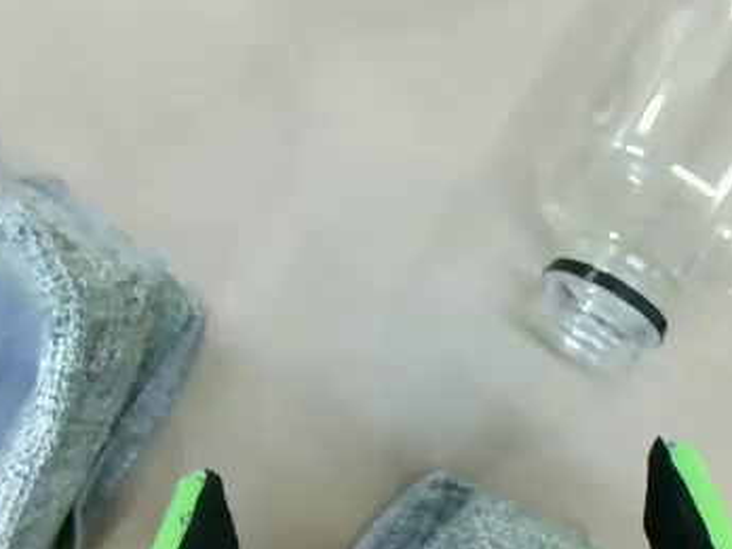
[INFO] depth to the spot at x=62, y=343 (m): 0.138
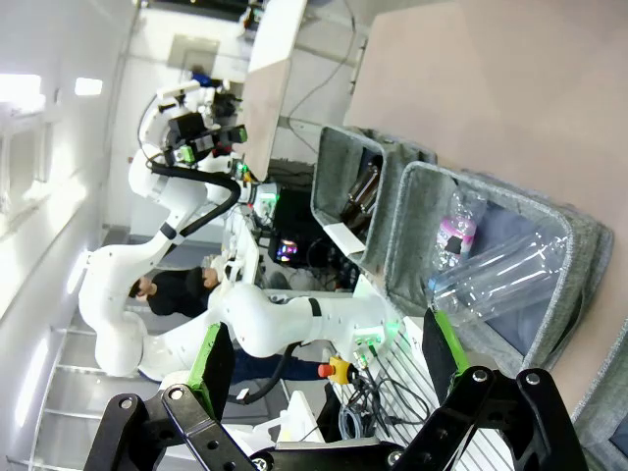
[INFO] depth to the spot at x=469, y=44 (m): 0.513
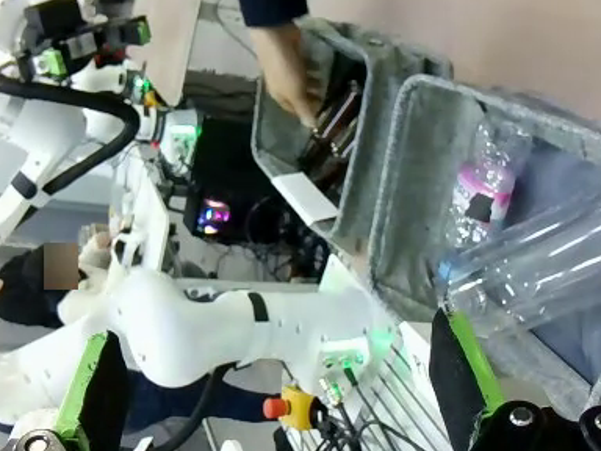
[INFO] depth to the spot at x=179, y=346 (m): 0.767
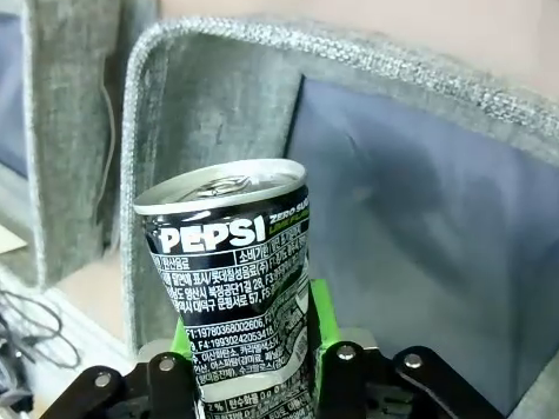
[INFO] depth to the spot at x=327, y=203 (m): 0.255
